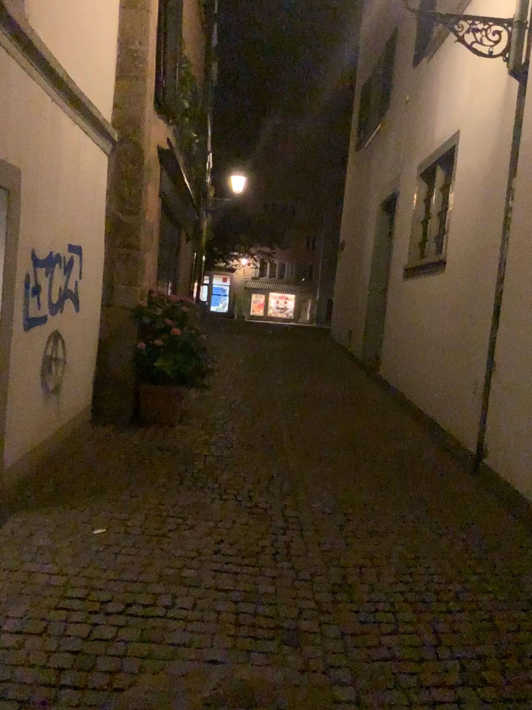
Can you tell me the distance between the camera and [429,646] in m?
2.87

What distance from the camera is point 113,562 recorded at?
336 cm

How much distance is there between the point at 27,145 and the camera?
378cm

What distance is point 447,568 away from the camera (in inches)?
143

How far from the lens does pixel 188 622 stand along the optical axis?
114 inches

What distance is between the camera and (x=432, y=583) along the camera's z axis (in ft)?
11.3

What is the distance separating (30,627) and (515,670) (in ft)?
6.82

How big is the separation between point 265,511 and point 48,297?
2.13 m

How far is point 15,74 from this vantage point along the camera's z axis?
3501mm

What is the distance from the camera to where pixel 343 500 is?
4609 mm

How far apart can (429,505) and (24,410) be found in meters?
2.86

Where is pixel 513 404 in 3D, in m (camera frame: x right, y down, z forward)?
(1.86, 0.37, 4.77)

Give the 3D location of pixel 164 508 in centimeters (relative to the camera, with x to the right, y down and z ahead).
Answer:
(-66, 101, 417)

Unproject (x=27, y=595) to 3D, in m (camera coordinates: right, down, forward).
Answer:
(-1.10, 1.11, 2.95)

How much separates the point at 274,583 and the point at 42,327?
2.37m

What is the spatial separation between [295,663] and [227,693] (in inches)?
14.0

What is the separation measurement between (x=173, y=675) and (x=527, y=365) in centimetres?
327

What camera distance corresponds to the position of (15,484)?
13.5 ft
